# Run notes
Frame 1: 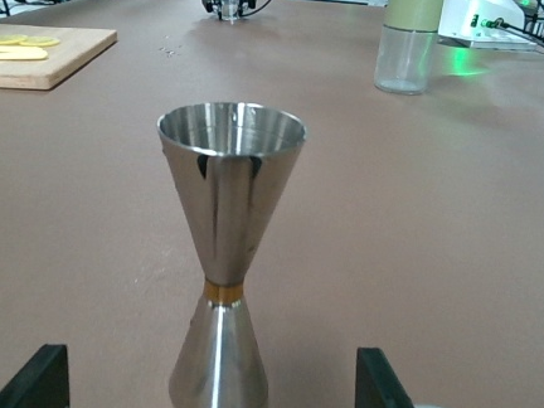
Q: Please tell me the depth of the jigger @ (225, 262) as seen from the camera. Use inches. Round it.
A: 7 in.
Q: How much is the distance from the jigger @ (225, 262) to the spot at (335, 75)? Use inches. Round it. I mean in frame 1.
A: 24 in.
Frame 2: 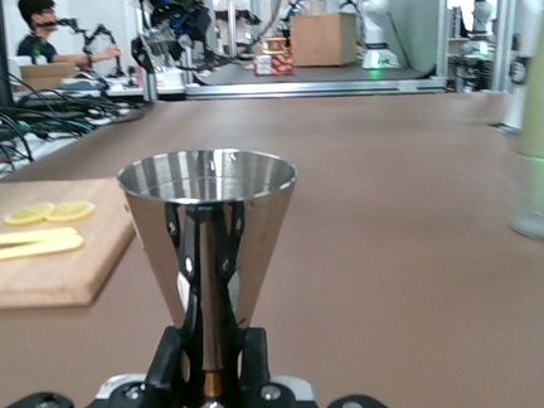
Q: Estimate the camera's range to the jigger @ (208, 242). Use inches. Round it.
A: 4 in.
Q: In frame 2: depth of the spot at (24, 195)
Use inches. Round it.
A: 25 in.
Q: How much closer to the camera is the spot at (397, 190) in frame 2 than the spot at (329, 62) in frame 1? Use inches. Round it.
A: 5 in.
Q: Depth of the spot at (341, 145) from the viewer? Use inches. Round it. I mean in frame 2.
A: 37 in.
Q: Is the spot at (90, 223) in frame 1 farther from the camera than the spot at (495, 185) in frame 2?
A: No.
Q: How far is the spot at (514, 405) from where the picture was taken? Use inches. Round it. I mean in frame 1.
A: 9 in.
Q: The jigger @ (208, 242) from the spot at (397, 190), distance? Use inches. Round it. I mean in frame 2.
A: 23 in.
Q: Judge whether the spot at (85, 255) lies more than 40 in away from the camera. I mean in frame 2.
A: No.
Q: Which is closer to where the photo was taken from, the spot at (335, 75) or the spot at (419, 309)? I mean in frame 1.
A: The spot at (419, 309).
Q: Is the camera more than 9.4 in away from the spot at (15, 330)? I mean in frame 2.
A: Yes.
